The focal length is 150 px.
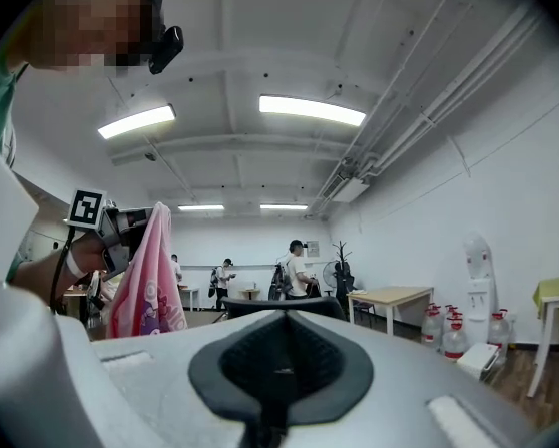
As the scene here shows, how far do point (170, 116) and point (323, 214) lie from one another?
5.29m

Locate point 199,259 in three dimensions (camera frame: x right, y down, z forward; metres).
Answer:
(-2.808, 1.195, 4.902)

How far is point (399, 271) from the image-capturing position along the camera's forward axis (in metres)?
2.33

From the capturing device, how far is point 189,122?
232.1 centimetres

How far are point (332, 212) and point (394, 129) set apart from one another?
3.55m

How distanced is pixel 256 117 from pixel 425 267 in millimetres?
3820

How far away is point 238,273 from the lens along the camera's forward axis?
4.90 m

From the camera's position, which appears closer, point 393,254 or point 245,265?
point 393,254

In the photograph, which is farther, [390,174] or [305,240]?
[305,240]

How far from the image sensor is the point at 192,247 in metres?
4.99

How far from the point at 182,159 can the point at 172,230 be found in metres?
3.16

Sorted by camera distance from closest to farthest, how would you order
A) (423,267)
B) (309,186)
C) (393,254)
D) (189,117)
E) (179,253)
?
1. (423,267)
2. (189,117)
3. (393,254)
4. (309,186)
5. (179,253)

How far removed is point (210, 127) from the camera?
2.51m

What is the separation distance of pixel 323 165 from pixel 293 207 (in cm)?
136.6

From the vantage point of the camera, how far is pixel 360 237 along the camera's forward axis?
12.176 ft

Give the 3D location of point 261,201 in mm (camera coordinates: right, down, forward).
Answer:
(-585, -737, 5017)

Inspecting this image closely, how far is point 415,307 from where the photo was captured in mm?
1812

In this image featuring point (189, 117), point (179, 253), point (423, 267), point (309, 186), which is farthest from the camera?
point (179, 253)

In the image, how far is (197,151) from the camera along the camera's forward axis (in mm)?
2672

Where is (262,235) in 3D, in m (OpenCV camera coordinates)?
(-0.594, 0.392, 5.377)

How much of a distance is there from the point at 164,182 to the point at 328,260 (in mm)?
5891

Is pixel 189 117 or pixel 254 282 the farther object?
pixel 254 282

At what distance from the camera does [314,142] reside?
277.4 cm
